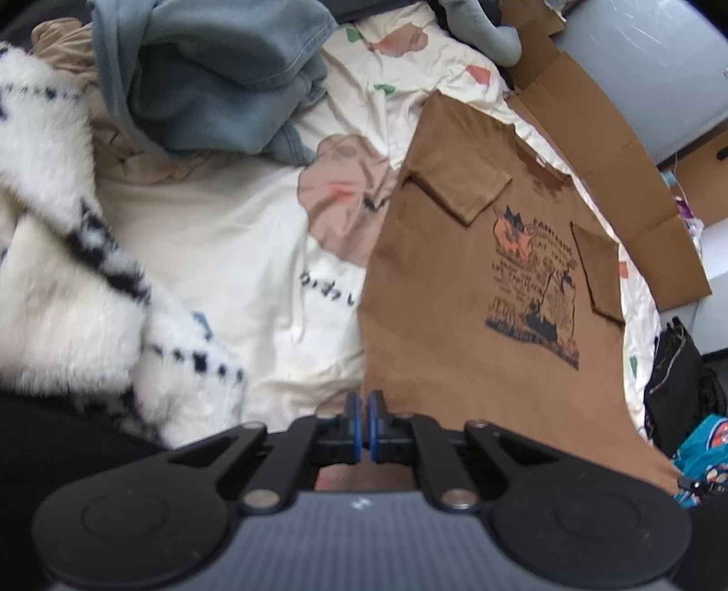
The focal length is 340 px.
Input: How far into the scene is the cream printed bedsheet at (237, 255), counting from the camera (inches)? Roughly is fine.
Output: 12
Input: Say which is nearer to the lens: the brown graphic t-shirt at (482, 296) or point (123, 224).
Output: point (123, 224)
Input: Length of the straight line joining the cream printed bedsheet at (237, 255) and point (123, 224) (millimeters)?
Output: 127
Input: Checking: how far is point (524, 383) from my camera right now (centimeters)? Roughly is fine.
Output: 39
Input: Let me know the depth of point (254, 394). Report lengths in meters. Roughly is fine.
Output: 0.27
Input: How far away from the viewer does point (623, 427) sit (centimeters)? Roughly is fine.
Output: 45
